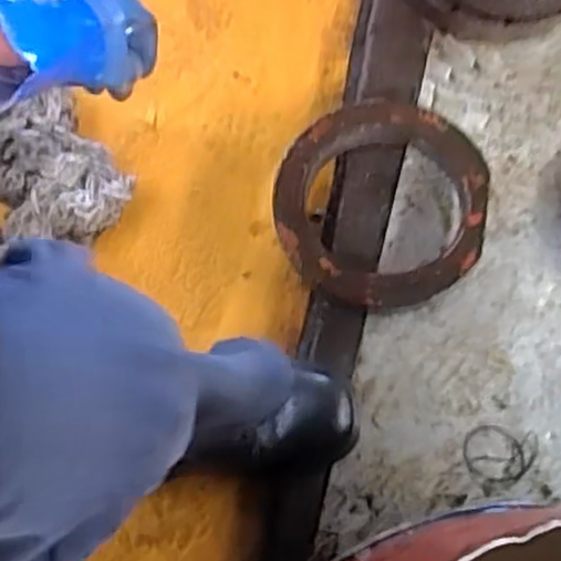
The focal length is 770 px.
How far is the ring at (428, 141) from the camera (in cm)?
77.7
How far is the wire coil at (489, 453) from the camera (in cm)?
72.0
